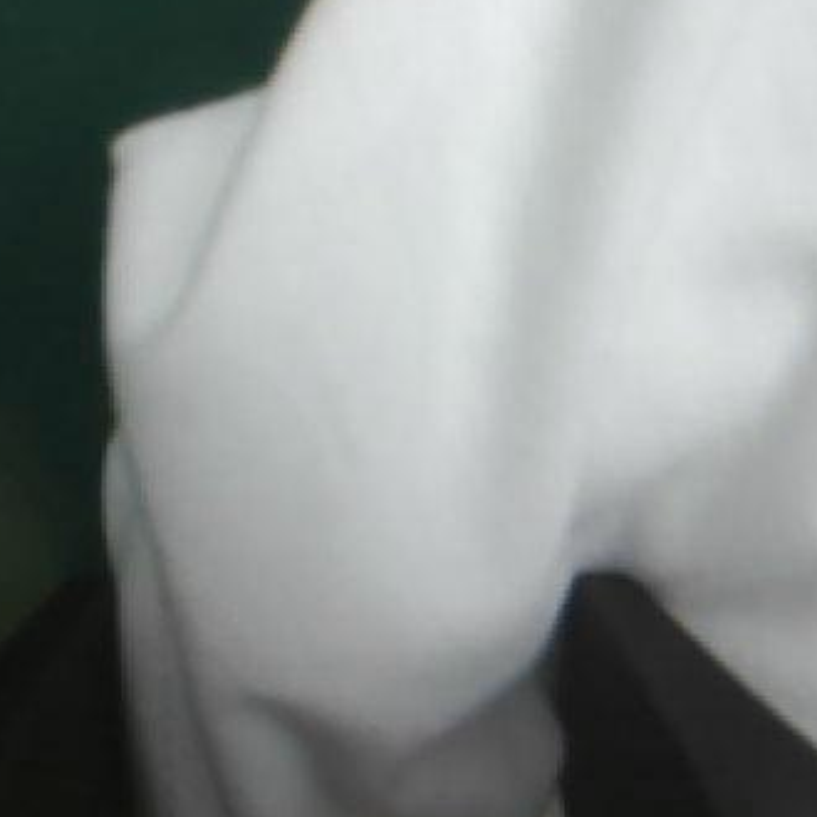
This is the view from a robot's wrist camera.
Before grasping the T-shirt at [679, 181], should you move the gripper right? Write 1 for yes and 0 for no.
1

